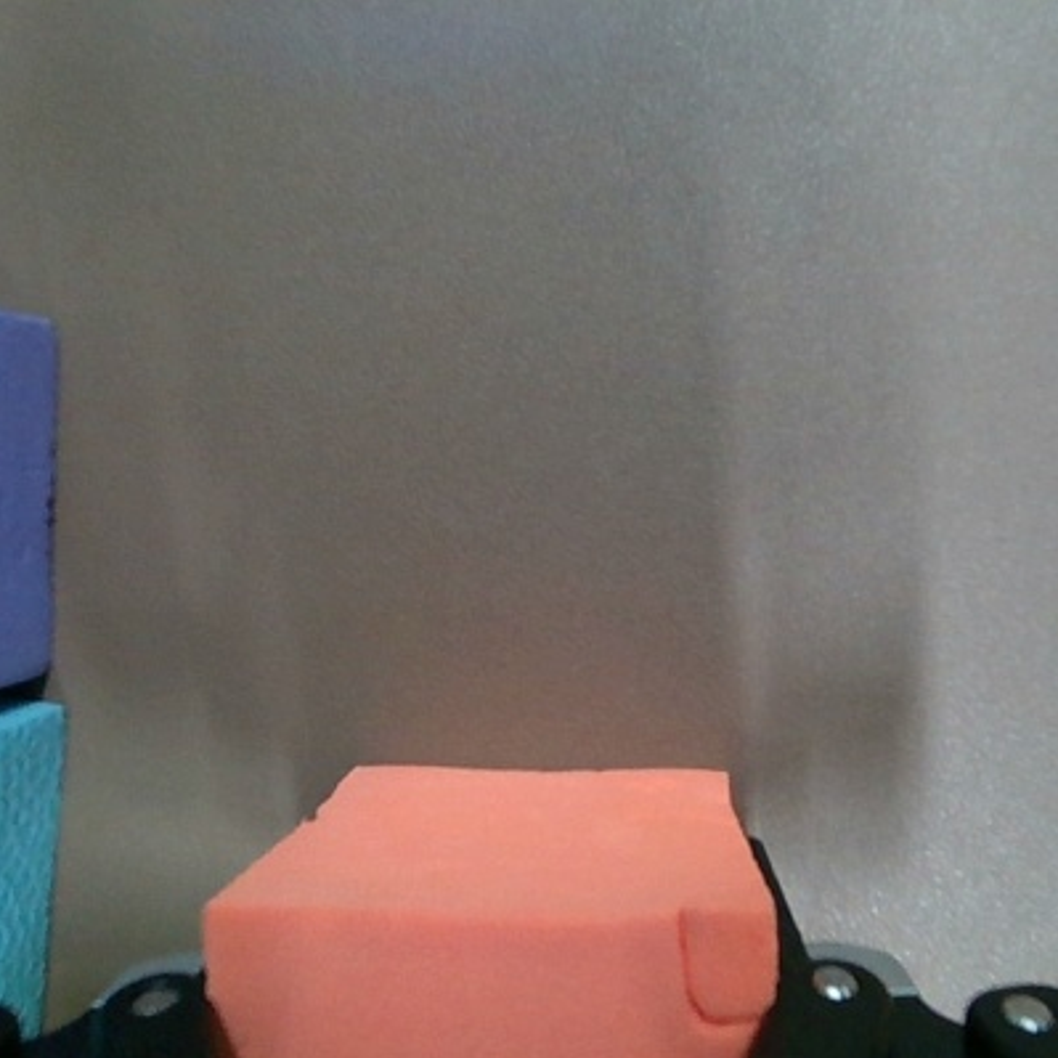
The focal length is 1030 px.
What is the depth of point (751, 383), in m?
0.16
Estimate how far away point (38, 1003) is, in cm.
16.9
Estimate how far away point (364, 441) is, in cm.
16.5
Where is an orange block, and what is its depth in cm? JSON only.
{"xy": [475, 955], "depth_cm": 10.3}
